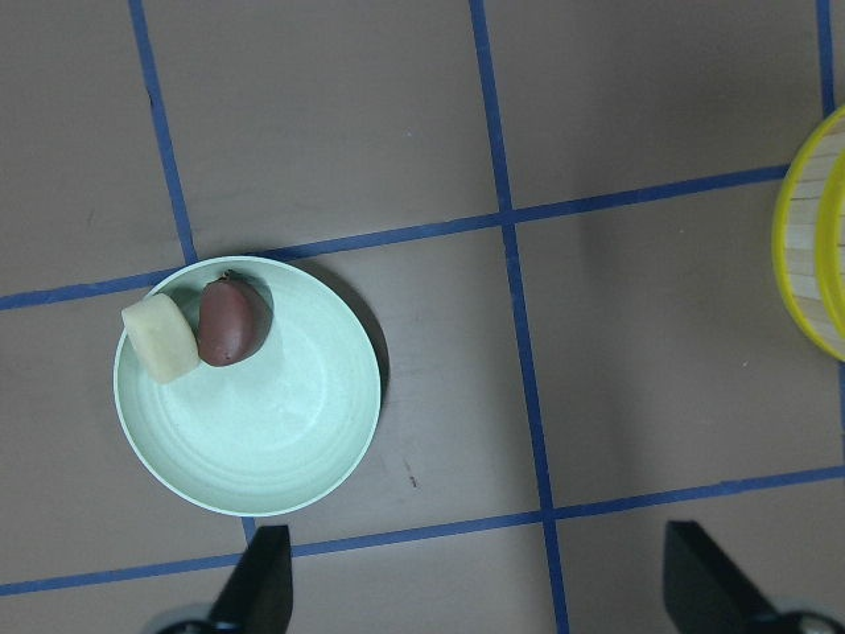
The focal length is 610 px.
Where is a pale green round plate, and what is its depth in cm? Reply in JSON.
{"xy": [256, 436], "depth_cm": 49.0}
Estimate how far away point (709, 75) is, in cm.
44.3
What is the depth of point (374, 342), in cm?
47.9
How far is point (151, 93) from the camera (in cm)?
45.5
